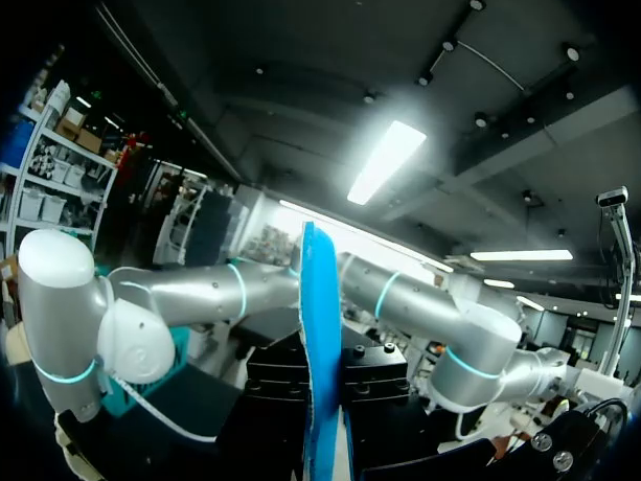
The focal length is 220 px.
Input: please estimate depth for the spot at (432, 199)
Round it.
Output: approximately 304 centimetres
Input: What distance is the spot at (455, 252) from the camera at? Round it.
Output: approximately 463 centimetres
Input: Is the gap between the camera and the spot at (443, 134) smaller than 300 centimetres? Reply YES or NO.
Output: YES
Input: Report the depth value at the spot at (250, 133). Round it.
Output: approximately 394 centimetres
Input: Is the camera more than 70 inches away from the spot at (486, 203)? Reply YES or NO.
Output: YES
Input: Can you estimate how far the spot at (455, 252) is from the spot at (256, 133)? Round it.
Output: approximately 514 centimetres
